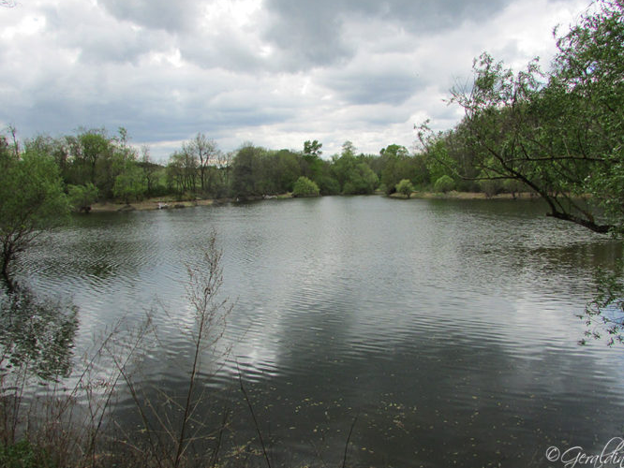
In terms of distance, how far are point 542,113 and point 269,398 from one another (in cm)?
836

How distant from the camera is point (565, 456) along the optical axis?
621 cm

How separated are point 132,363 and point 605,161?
10807 millimetres

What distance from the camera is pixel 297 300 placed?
15098 millimetres

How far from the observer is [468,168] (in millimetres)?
11353

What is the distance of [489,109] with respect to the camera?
9468 mm

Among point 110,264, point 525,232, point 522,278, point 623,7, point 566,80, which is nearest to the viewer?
point 623,7

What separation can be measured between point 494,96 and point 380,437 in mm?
7700

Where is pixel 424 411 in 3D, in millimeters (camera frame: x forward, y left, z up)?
(7537, -2089, -3283)

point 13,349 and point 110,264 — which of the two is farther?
point 110,264

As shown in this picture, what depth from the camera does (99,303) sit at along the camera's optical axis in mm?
15480

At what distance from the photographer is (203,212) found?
63.8 meters

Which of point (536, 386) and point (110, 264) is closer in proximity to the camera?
point (536, 386)

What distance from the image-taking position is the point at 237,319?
1320 cm

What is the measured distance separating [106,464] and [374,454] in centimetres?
386

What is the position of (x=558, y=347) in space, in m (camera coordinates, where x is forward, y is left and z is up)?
(10.26, -6.23, -2.87)

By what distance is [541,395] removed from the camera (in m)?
8.01

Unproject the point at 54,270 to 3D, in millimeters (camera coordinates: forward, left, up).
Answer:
(21921, 13695, -1926)

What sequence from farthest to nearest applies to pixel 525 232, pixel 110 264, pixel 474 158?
pixel 525 232 → pixel 110 264 → pixel 474 158

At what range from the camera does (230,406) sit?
806cm

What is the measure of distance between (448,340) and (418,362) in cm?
177

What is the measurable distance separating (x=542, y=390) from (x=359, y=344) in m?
4.31

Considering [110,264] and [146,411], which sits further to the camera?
[110,264]
